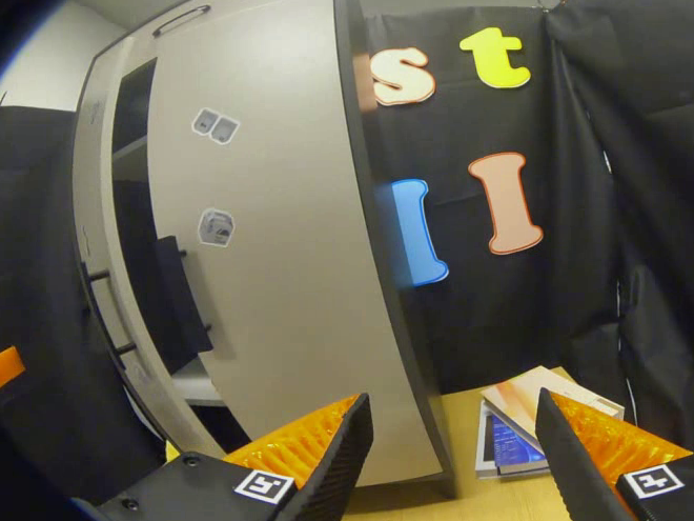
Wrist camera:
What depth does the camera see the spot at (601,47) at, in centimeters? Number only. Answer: 50.1
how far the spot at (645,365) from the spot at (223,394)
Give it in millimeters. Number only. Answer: 980
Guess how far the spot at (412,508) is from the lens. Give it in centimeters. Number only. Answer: 43.1
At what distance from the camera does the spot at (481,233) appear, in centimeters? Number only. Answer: 81.8
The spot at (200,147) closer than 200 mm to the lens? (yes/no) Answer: No.
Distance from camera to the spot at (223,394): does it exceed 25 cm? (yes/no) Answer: Yes.
